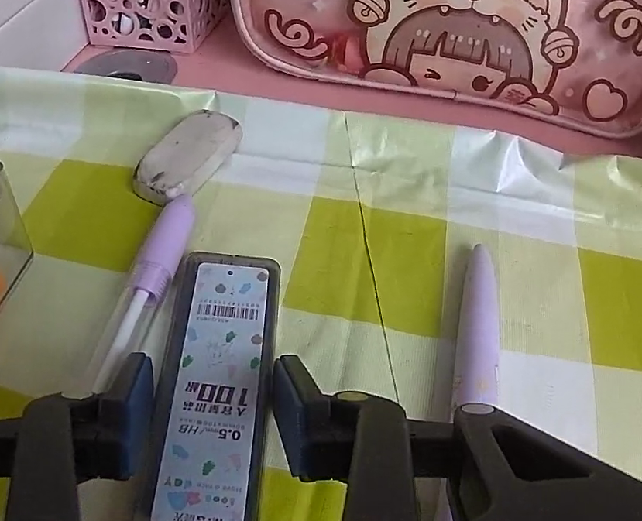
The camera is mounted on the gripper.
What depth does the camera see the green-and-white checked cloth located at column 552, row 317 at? 7.6 in
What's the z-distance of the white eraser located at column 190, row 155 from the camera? 8.7 in
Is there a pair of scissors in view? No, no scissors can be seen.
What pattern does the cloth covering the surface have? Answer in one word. Checked
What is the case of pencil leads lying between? The gripper's two jaws
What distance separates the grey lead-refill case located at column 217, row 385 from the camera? 6.4 in
